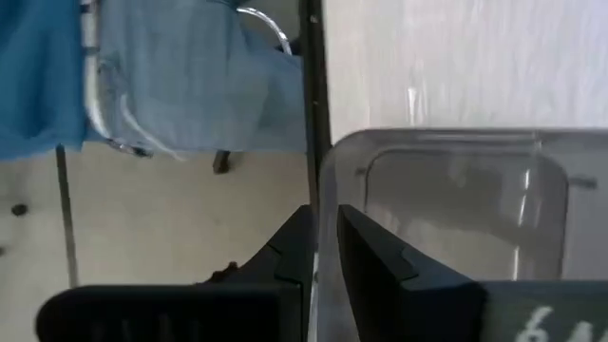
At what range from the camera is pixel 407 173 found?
0.219m

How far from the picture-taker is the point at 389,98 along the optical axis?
8.62 inches

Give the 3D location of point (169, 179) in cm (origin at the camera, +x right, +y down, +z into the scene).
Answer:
(-46.6, 2.8, 107.6)

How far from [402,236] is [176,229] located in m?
1.022

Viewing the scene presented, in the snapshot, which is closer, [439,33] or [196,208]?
[439,33]

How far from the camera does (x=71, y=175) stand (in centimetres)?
127.7

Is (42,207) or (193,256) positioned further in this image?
(42,207)

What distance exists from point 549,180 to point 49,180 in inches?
62.64

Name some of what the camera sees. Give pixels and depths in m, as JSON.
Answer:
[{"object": "dark grey basket", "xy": [456, 218], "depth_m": 0.210}]

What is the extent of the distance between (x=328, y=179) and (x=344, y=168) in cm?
1.6

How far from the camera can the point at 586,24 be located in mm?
174

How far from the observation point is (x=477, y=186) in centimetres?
20.3

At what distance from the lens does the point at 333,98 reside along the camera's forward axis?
235mm

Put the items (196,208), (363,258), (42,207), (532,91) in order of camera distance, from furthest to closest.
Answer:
(42,207) > (196,208) > (532,91) > (363,258)

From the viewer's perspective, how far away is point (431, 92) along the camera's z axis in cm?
20.8

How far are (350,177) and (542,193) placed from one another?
123 mm

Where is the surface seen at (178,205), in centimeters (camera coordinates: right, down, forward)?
(-43.5, 12.1, 107.4)

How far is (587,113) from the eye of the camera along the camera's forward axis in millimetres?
178
